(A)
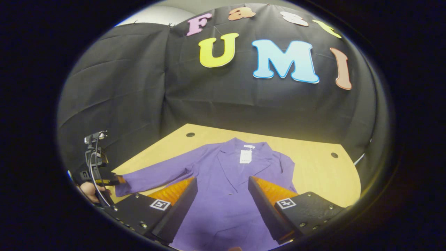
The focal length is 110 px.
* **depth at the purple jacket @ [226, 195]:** 24.6 cm
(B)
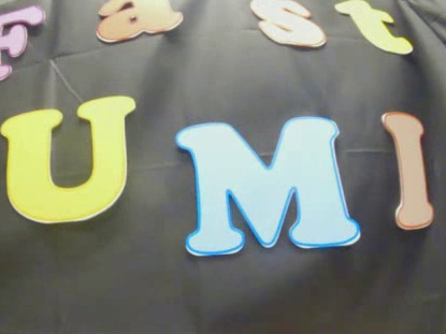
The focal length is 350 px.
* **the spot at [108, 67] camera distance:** 89.5 cm
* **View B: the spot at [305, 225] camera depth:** 75.7 cm
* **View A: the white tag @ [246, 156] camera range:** 42.2 cm
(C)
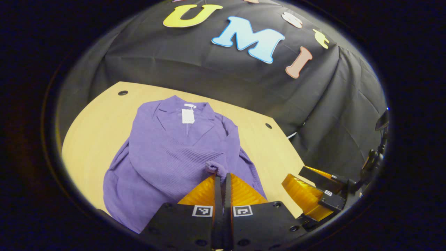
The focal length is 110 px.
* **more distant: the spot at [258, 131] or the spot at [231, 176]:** The spot at [258, 131]
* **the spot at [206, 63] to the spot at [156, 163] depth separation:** 37.1 cm
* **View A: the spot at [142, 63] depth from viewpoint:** 62.9 cm
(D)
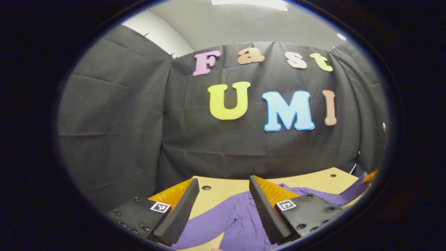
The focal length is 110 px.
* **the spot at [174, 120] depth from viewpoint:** 100.4 cm
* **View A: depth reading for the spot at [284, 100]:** 50.8 cm
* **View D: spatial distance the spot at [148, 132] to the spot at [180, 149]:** 36.5 cm
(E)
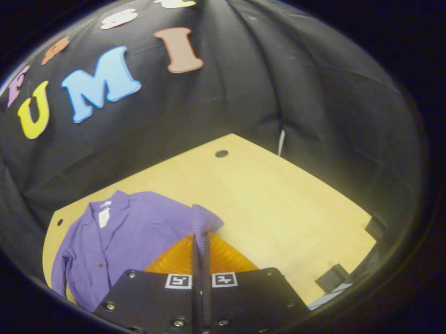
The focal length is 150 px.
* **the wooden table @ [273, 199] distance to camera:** 34.3 cm
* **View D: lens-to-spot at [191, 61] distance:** 105.1 cm
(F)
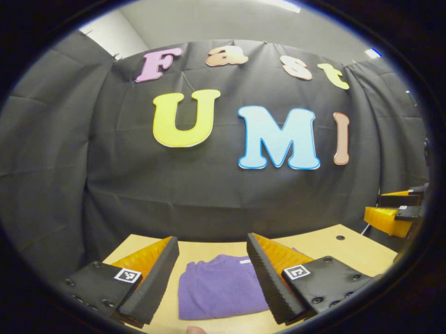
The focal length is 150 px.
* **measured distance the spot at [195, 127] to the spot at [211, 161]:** 20.4 cm
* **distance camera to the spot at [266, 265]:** 7.8 cm
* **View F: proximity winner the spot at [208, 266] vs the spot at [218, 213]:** The spot at [208, 266]
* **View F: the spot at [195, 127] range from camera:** 67.5 cm
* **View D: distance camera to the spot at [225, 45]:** 96.7 cm
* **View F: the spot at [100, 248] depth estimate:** 68.2 cm
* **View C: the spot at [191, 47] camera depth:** 47.6 cm
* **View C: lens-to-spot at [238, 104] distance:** 76.7 cm
